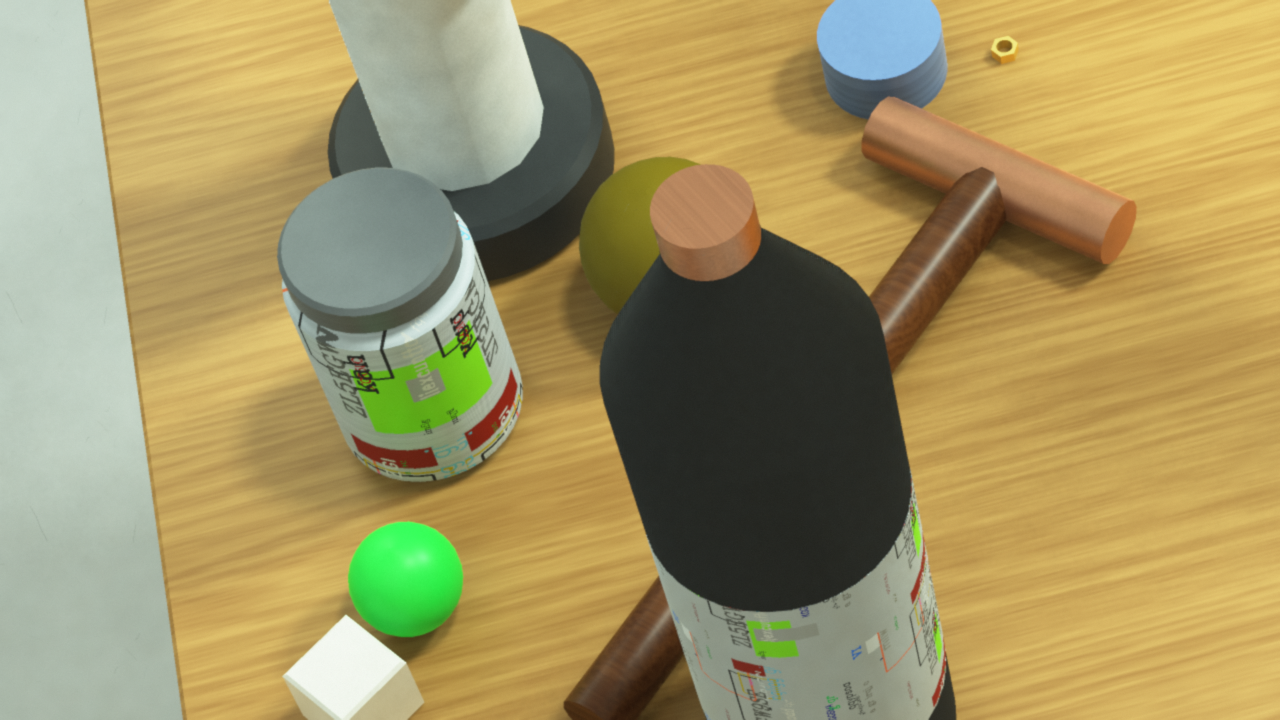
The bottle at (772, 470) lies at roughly 3.3 ft from the camera.
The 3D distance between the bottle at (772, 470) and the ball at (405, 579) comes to 0.9 ft.
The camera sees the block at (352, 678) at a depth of 4.0 ft.
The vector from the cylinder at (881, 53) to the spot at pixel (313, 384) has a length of 0.9 ft.
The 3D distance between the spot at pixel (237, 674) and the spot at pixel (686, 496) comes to 1.0 ft.
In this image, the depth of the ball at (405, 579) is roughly 4.1 ft.
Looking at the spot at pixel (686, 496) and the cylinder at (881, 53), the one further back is the cylinder at (881, 53).
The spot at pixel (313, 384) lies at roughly 4.4 ft from the camera.
